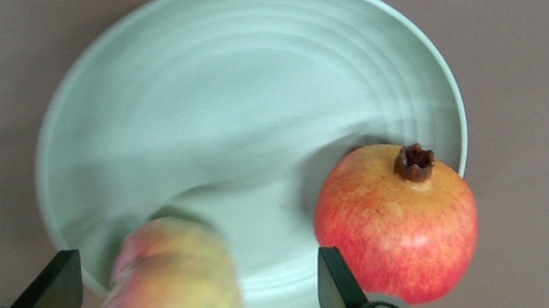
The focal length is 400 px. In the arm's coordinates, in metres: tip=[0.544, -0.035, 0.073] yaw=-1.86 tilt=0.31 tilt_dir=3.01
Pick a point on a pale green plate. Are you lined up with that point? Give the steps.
Pale green plate: pixel (235, 88)
Where the gripper would land: (199, 163)
Error right in the image ≈ 0.020 m
Error up in the image ≈ 0.046 m
Image right, in the arm's axes = (cos(yaw), sin(yaw)) = (cos(-1.86), sin(-1.86)) = (-0.285, -0.958)
Image up, in the arm's axes = (-sin(yaw), cos(yaw)) = (0.958, -0.285)
Move = error right × image right + error up × image up = 0.020 × (-0.285, -0.958) + 0.046 × (0.958, -0.285) = (0.038, -0.032) m
Target = tip + move = (0.544, -0.035) + (0.038, -0.032) = (0.582, -0.067) m
Length of the move = √(0.038² + (-0.032)²) = 0.050 m
Lined up (within 0.02 m)? 0.050 ≥ 0.02, so no
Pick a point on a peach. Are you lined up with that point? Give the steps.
Peach: pixel (172, 290)
Where the gripper would land: (199, 163)
Error right in the image ≈ -0.014 m
Error up in the image ≈ -0.033 m
Image right, in the arm's axes = (cos(yaw), sin(yaw)) = (cos(-1.86), sin(-1.86)) = (-0.285, -0.958)
Image up, in the arm's axes = (-sin(yaw), cos(yaw)) = (0.958, -0.285)
Move = error right × image right + error up × image up = -0.014 × (-0.285, -0.958) + (-0.033) × (0.958, -0.285) = (-0.028, 0.023) m
Target = tip + move = (0.544, -0.035) + (-0.028, 0.023) = (0.516, -0.012) m
Length of the move = √((-0.028)² + 0.023²) = 0.036 m
Lined up (within 0.02 m)? 0.036 ≥ 0.02, so no
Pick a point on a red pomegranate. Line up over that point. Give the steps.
Red pomegranate: pixel (395, 223)
Where the gripper would land: (199, 163)
Error right in the image ≈ 0.087 m
Error up in the image ≈ 0.004 m
Image right, in the arm's axes = (cos(yaw), sin(yaw)) = (cos(-1.86), sin(-1.86)) = (-0.285, -0.958)
Image up, in the arm's axes = (-sin(yaw), cos(yaw)) = (0.958, -0.285)
Move = error right × image right + error up × image up = 0.087 × (-0.285, -0.958) + 0.004 × (0.958, -0.285) = (-0.021, -0.084) m
Target = tip + move = (0.544, -0.035) + (-0.021, -0.084) = (0.523, -0.119) m
Length of the move = √((-0.021)² + (-0.084)²) = 0.087 m
Lined up before moving (within 0.02 m)? 0.087 ≥ 0.02, so no
